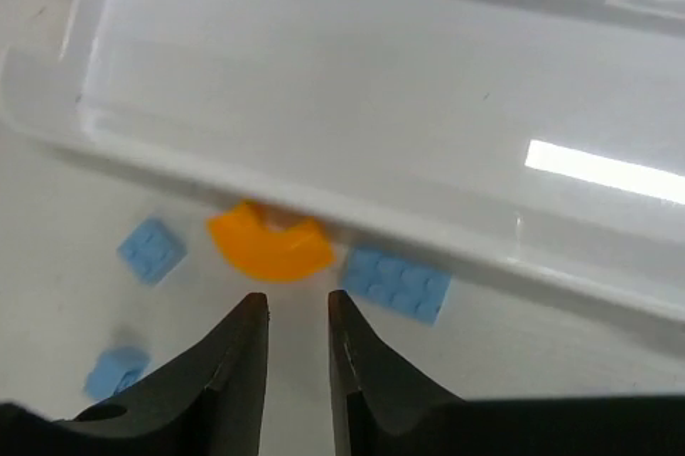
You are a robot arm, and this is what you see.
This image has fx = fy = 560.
Question: Can you tell me the distance from the gripper's fingers to the orange curved lego @ (267, 254)? No need to be exact. Tell me briefly.
Answer: 3 centimetres away.

Question: Can you tell me the distance from the gripper's fingers to the small blue brick @ (407, 287)? No need to be exact. Tell me briefly.
Answer: 4 centimetres away.

